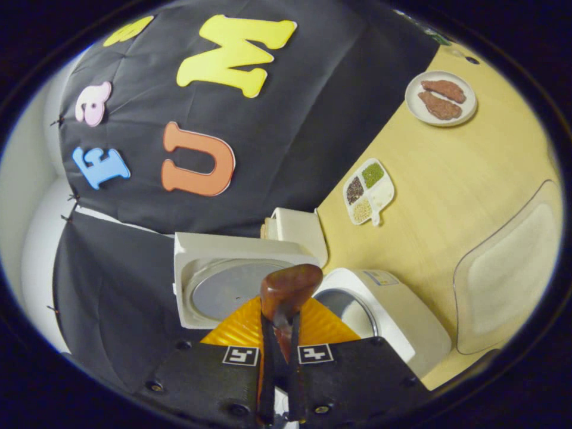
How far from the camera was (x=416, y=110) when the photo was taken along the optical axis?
30.7 cm

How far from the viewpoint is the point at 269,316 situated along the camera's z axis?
10.2cm

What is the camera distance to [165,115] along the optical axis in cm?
46.7

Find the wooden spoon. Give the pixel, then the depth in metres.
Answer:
[287,292], 0.090 metres

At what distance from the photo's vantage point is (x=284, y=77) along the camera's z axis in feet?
1.35

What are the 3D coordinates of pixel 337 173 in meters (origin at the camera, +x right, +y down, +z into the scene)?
(0.186, -0.169, 0.656)

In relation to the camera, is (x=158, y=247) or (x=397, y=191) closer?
(x=397, y=191)

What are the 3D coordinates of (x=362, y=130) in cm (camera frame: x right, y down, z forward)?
(24.9, -30.5, 52.6)

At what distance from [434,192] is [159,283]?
1155 millimetres

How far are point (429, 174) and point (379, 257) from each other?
0.784 ft

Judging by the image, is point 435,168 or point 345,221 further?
point 345,221

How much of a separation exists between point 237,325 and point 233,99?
0.61 meters

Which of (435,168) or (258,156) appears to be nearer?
(435,168)

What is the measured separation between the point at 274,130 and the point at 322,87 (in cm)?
22.0

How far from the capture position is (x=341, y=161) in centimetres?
62.0

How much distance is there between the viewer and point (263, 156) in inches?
24.14

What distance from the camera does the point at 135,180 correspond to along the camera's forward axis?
1.970 feet

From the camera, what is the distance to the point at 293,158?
0.62m
